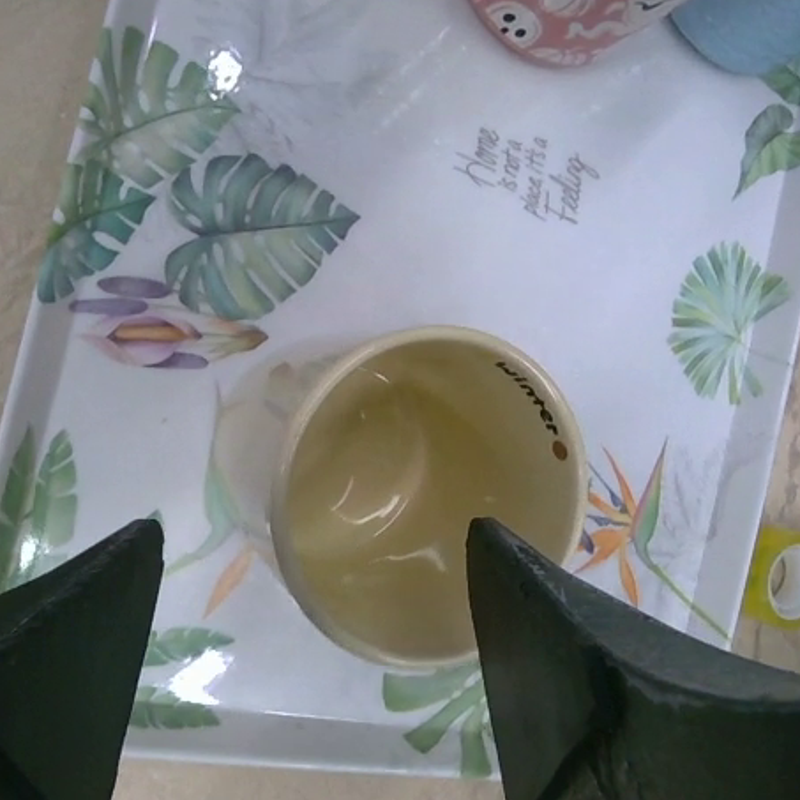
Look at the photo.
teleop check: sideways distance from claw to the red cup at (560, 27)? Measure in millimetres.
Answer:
Approximately 83 millimetres to the right.
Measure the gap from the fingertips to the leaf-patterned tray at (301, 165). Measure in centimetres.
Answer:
14.6 centimetres, roughly.
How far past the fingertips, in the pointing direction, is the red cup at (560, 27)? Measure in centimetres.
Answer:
About 18.1 centimetres, forward only.
